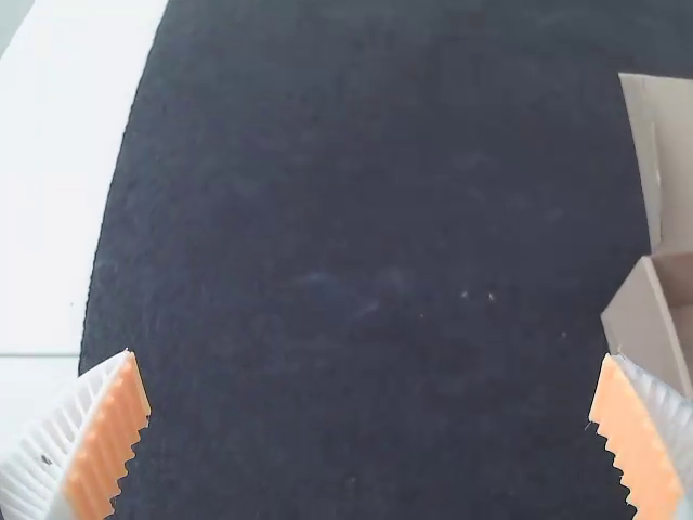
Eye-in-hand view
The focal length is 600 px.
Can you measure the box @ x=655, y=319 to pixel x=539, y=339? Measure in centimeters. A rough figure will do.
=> 10 cm
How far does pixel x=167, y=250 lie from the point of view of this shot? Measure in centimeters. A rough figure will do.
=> 44 cm
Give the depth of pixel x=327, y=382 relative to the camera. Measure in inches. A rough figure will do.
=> 15 in
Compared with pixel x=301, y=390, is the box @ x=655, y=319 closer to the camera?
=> yes
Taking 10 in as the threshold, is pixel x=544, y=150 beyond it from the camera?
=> yes
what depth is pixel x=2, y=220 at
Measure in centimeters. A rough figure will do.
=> 47 cm
